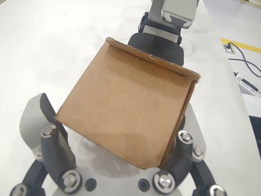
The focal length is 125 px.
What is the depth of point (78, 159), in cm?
14.5
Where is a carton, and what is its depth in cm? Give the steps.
Location: (127, 113)
Edges: (78, 80), (178, 125)
Size in the image = √((178 - 78)² + (125 - 80)²) = 110 px
Actual size ≈ 8.6 cm
Depth = focal length × actual size / size in the image = 125 × 8.6 / 110 = 9.8 cm
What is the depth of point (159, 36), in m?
0.152
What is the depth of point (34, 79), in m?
0.196
